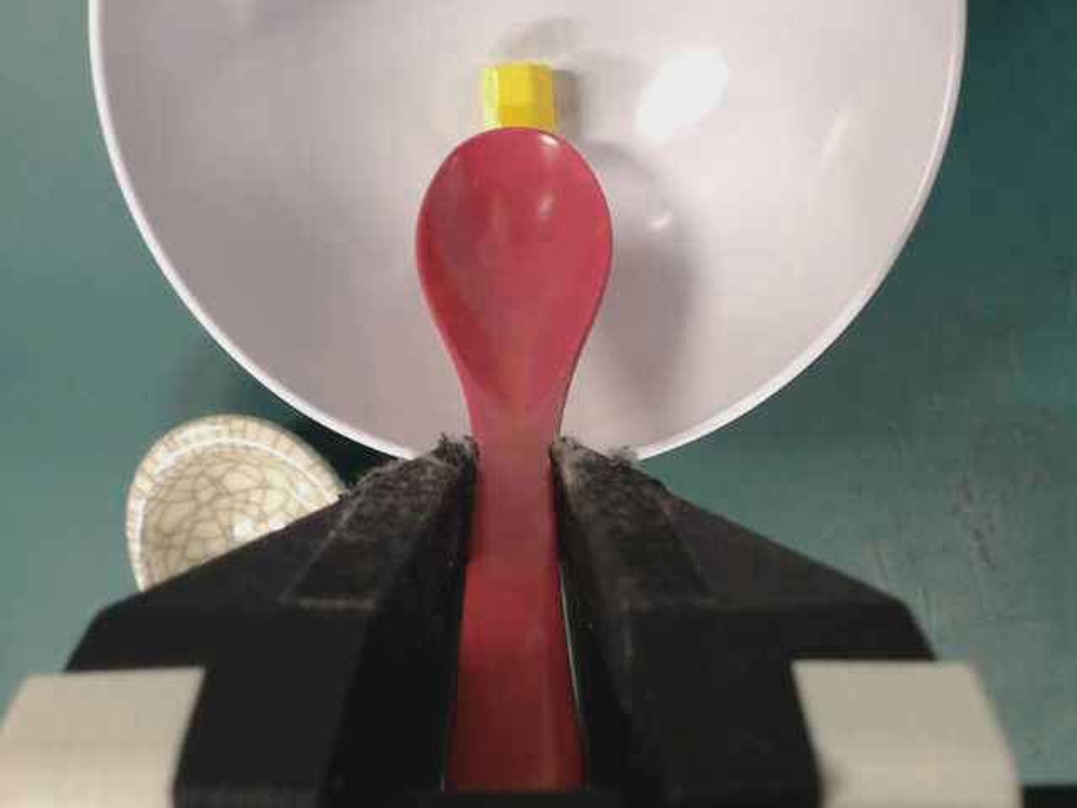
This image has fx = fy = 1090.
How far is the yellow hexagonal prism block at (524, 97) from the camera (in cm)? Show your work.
Actual span ≈ 1.5 cm
Opposite edges: (485, 97), (556, 97)
Span in pixels = 556 - 485 = 71 px
Distance from the camera = focal length * actual span / span in pixels = 1090 * 1.5 / 71 = 23.0 cm
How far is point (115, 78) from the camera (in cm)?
19.9
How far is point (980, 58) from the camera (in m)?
0.223
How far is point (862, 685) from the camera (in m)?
0.074
